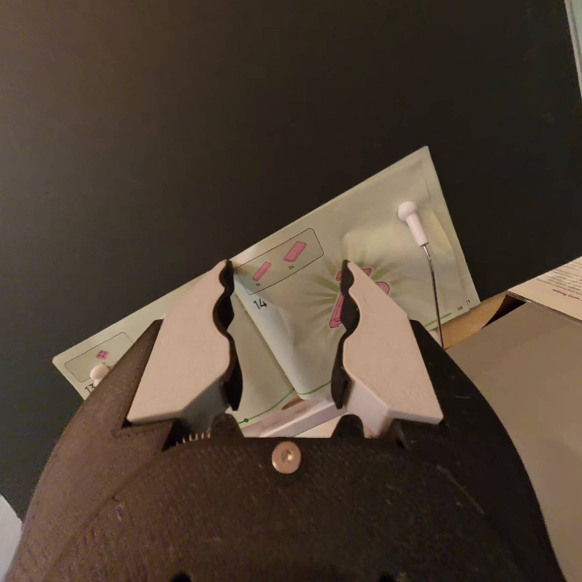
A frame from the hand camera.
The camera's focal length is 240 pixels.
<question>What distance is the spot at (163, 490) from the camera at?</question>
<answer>The spot at (163, 490) sits about 45 mm away.</answer>
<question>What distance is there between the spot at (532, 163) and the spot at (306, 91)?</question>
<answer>Around 130 mm, point to point.</answer>
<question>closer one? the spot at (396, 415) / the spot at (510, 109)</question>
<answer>The spot at (396, 415), it seems.</answer>
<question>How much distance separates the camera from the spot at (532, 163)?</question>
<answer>Approximately 135 mm.</answer>
